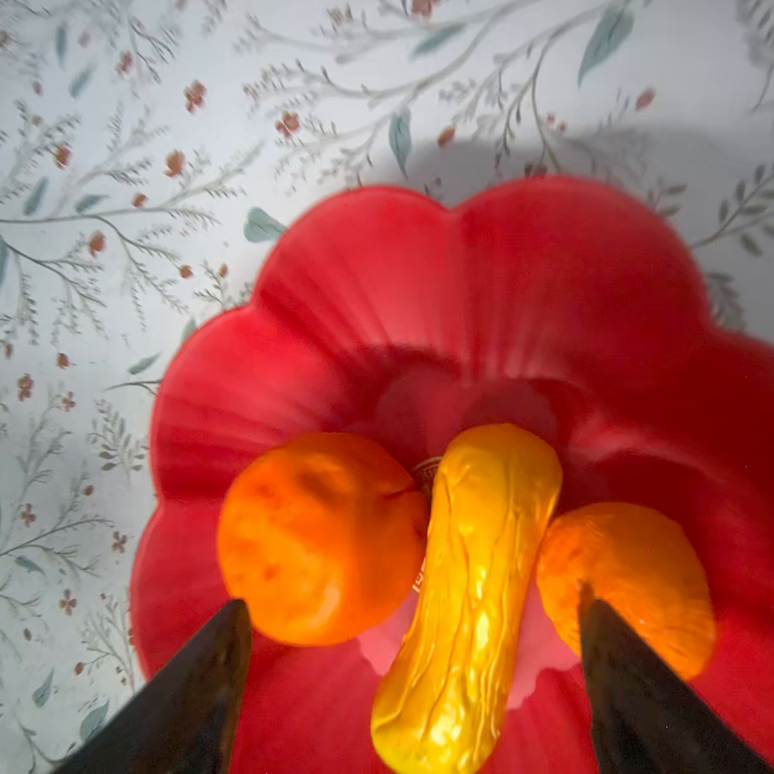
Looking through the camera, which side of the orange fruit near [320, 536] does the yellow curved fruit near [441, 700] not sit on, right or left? left
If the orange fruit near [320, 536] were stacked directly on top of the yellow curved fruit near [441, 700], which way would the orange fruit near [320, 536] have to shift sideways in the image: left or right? right
